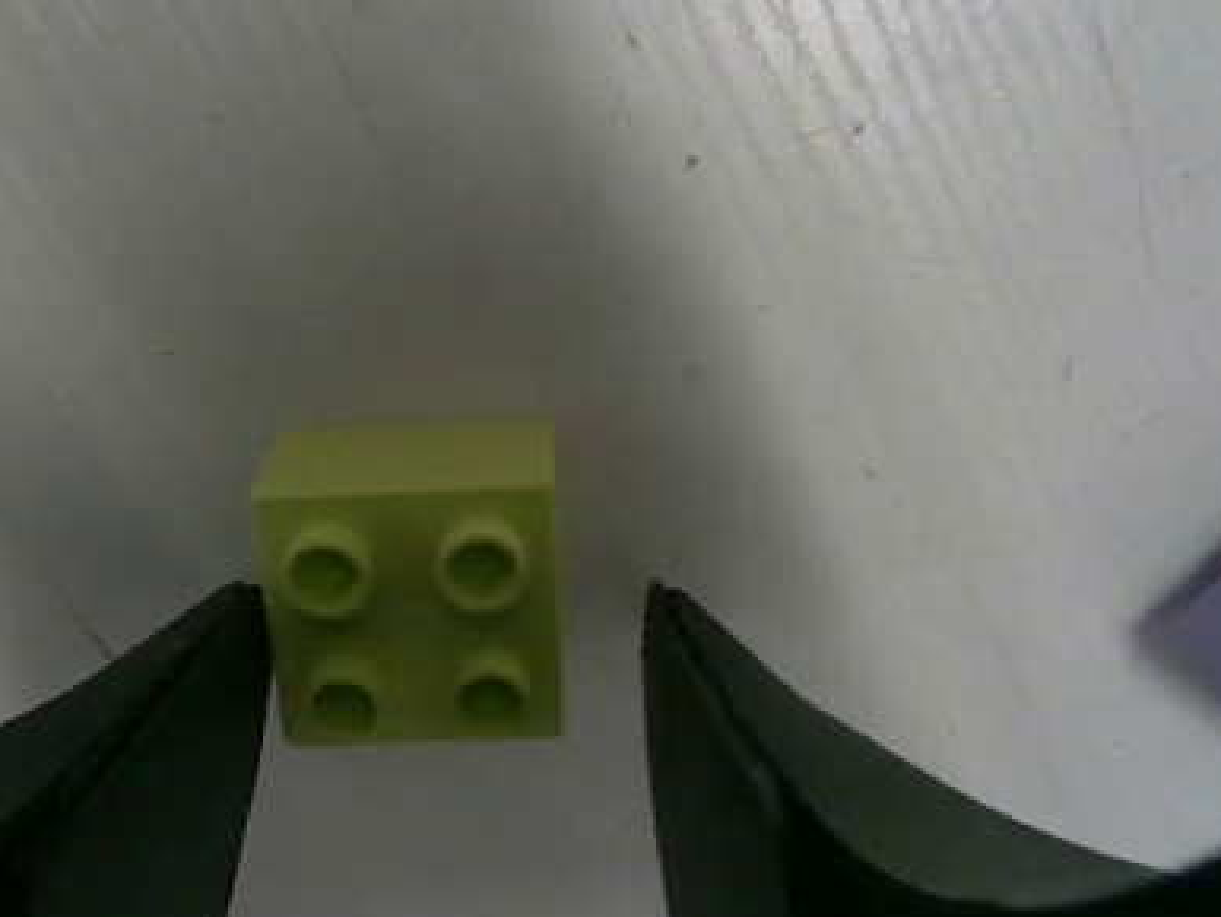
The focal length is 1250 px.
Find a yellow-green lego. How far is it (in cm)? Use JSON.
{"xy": [410, 537], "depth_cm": 12.8}
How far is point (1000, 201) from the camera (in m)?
0.133
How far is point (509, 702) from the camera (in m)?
0.134
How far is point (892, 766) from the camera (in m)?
0.092
